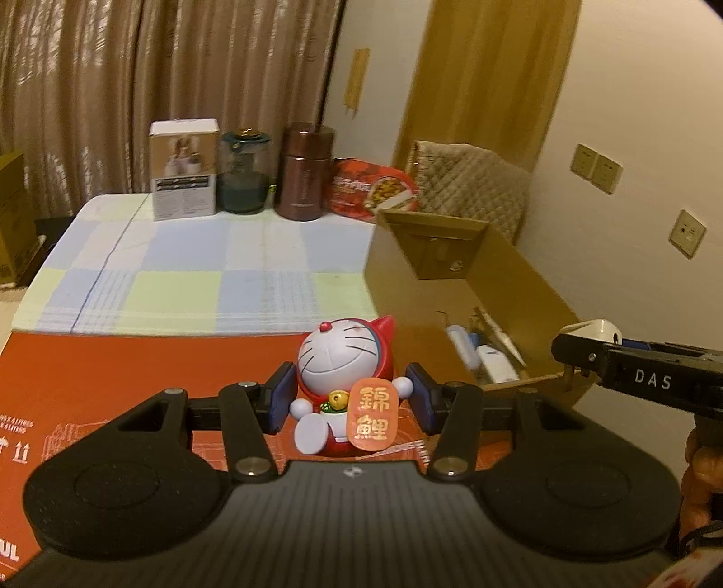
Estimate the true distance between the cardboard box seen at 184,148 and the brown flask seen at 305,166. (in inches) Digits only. 9.4
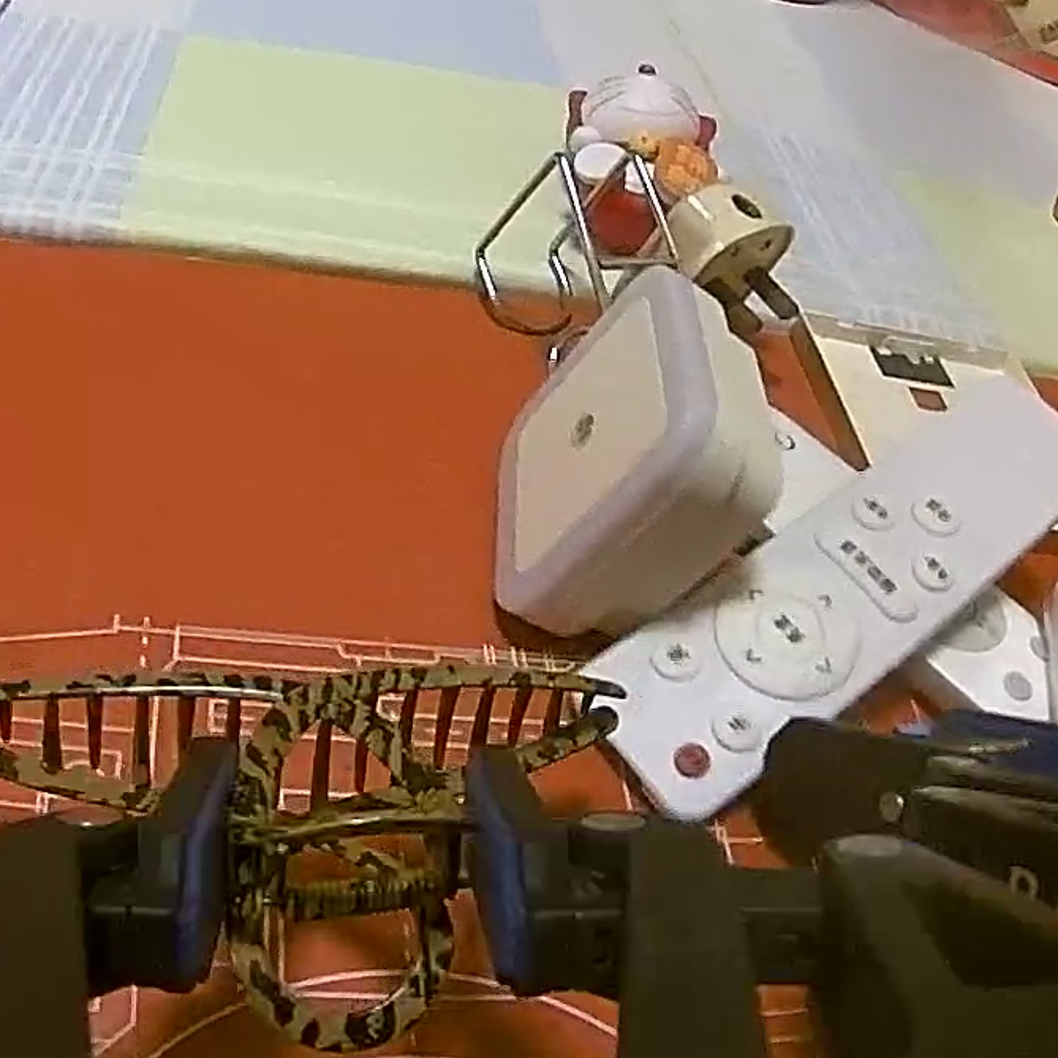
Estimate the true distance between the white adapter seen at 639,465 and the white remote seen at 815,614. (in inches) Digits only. 2.1
